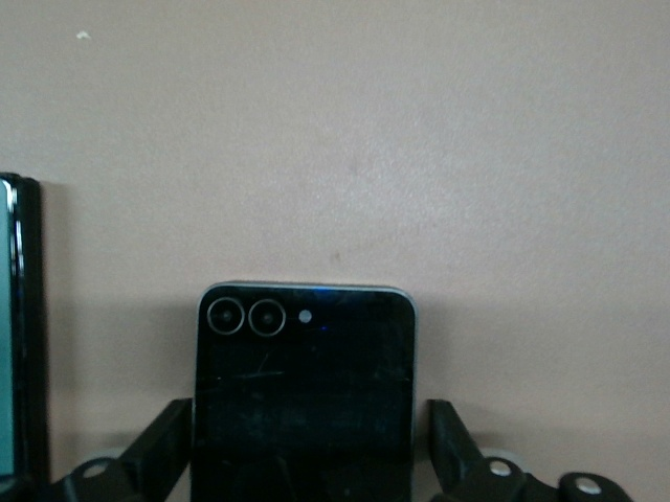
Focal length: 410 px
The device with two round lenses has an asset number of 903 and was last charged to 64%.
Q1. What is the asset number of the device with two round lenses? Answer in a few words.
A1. 903

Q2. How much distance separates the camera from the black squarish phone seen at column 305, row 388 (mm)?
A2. 131 millimetres

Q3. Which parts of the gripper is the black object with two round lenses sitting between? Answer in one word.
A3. Jaws

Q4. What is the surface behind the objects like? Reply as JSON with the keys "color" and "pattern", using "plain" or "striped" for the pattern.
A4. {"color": "beige", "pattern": "plain"}

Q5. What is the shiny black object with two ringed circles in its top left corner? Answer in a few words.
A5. a phone

